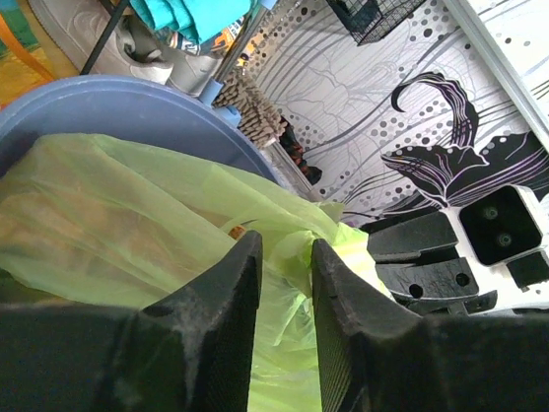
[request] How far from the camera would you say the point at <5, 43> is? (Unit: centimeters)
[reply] 50.1 cm
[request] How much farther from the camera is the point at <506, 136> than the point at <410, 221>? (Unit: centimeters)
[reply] 50.4 cm
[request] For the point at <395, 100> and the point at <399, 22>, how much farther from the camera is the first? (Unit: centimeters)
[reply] 10.9 cm
